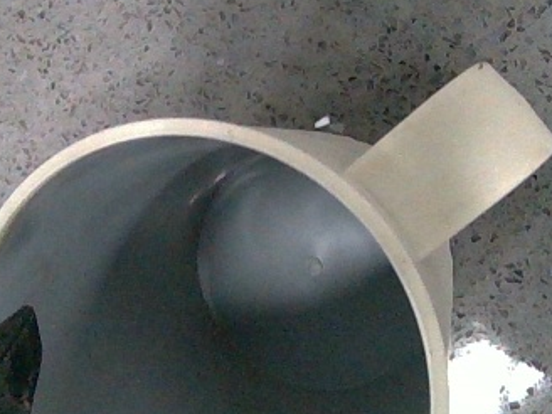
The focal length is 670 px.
the cup at x=211, y=315 forward separation from the fingertips along the gripper's pointing direction: 7.9 centimetres
the cup at x=211, y=315 horizontal offset from tool tip: 1.8 centimetres to the left
